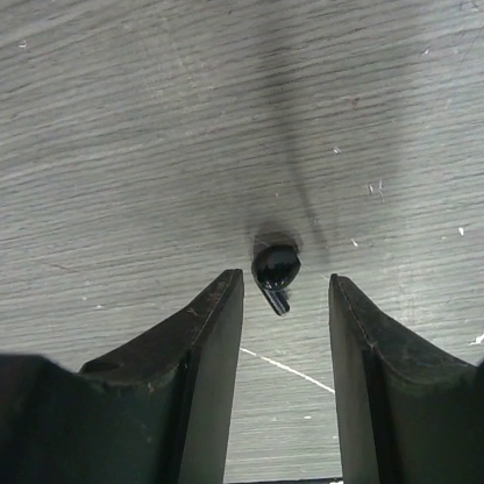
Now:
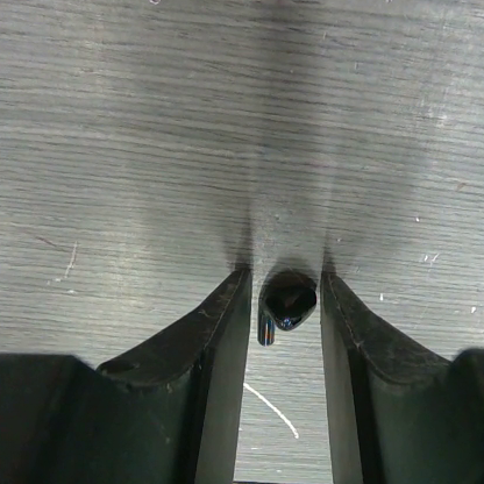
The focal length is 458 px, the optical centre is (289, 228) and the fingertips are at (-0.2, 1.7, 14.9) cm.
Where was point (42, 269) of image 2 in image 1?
[70, 292]
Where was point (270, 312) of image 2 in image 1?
[264, 286]
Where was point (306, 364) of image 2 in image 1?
[328, 333]
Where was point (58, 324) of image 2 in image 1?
[106, 339]
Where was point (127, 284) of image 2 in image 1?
[136, 288]
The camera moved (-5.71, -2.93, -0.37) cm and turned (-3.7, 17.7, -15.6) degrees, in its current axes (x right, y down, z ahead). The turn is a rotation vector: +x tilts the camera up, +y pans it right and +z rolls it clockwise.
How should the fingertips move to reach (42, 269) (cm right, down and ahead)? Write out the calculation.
Match in image 1: (70, 292)
Lens distortion: small
Without the rotation = (70, 292) rotated by (3.7, -17.7, 15.6) degrees = (-147, 176)
Disparity in x = -147 - 42 = -189 px
Pixels from centre = -147 - 289 = -436 px
Depth = (focal length * move right - pixels from centre * move ahead) / disparity = (458 * (-5.71) - (-436) * (-0.37)) / (-189) = (-2615.18 - 161.32) / (-189) = -2776.5 / (-189) = 14.7 cm
Right of the camera = (x - centre x) * depth / focal length = (42 - 289) * 14.7 / 458 = -7.9 cm
Down from the camera = (y - centre y) * depth / focal length = (269 - 228) * 14.7 / 458 = 1.3 cm
From the fingertips = (right, down, depth) - fingertips = (-7.9, 1.3, 14.7) - (-0.2, 1.7, 14.9) = (-7.7, -0.4, -0.2) cm
If I closed now, would that point be between the fingertips? no
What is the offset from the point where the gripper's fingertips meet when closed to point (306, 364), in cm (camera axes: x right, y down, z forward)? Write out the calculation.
Match in image 1: (328, 333)
Lens distortion: small
Without the rotation = (328, 333) rotated by (3.7, -17.7, 15.6) degrees = (160, 292)
Disparity in x = 160 - 306 = -146 px
Pixels from centre = 160 - 289 = -129 px
Depth = (focal length * move right - pixels from centre * move ahead) / disparity = (458 * (-5.71) - (-129) * (-0.37)) / (-146) = (-2615.18 - 47.73) / (-146) = -2662.91 / (-146) = 18.2 cm
Right of the camera = (x - centre x) * depth / focal length = (306 - 289) * 18.2 / 458 = 0.7 cm
Down from the camera = (y - centre y) * depth / focal length = (364 - 228) * 18.2 / 458 = 5.4 cm
From the fingertips = (right, down, depth) - fingertips = (0.7, 5.4, 18.2) - (-0.2, 1.7, 14.9) = (0.9, 3.7, 3.3) cm
If I closed now, would that point be between the fingertips? no
